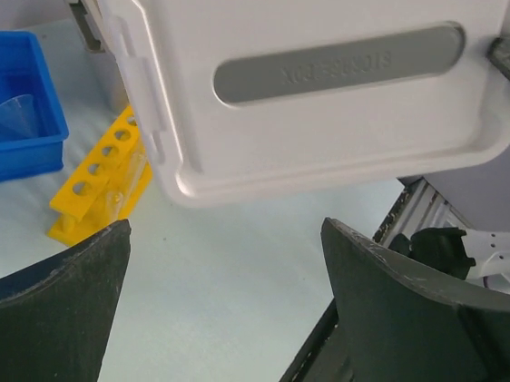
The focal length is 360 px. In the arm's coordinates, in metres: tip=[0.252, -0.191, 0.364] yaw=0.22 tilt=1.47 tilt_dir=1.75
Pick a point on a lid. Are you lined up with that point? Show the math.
Lid: at (284, 69)
Spot straight below the gripper: (118, 333)
Offset right in the image ~ 0.056 m
Offset up in the image ~ 0.133 m
Image right, in the arm's axes = (cos(yaw), sin(yaw)) = (cos(0.22), sin(0.22)) = (0.976, 0.218)
Image up, in the arm's axes = (-sin(yaw), cos(yaw)) = (-0.218, 0.976)
Move = offset right * image right + offset up * image up = 0.056 * (0.976, 0.218) + 0.133 * (-0.218, 0.976) = (0.026, 0.142) m
Target = tip + move = (0.252, -0.191) + (0.026, 0.142) = (0.278, -0.049) m
Length of the move = sqrt(0.026**2 + 0.142**2) = 0.144 m
Lined up (within 0.02 m)? 0.144 >= 0.02, so no
